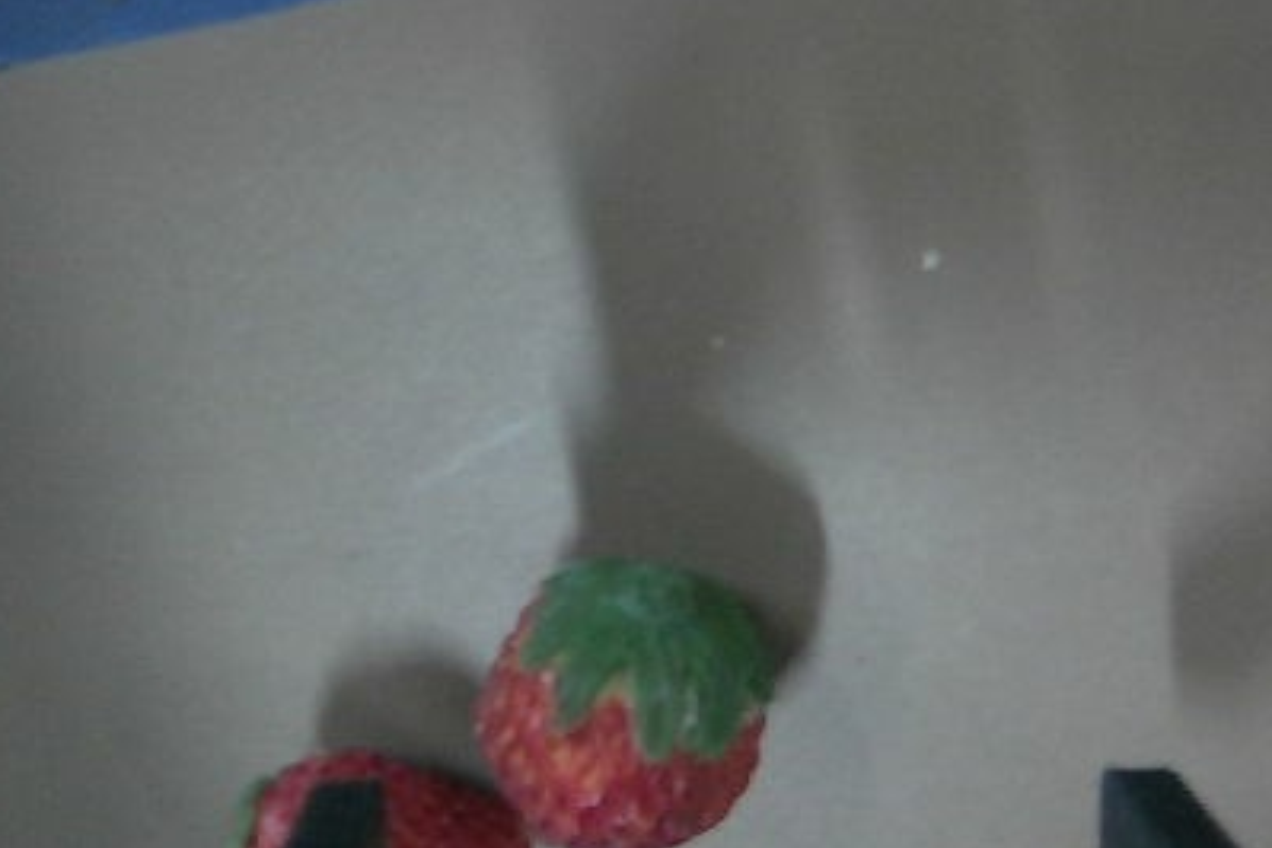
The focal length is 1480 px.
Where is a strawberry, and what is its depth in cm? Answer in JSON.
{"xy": [626, 696], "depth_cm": 15.2}
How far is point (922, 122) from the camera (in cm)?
15.4
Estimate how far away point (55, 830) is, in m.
0.214
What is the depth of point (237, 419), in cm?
18.5
